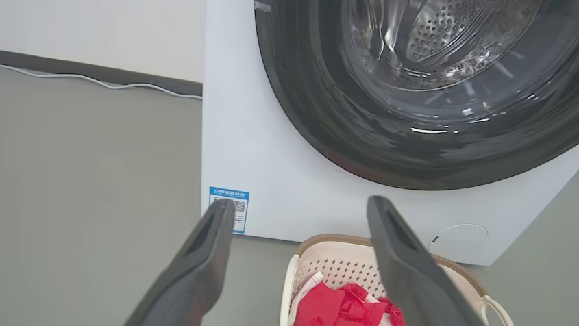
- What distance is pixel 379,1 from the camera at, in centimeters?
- 42.5 centimeters
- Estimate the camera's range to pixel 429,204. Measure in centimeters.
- 60.3 centimeters
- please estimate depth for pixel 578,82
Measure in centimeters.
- 41.1 centimeters
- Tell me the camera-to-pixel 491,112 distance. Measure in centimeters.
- 46.6 centimeters
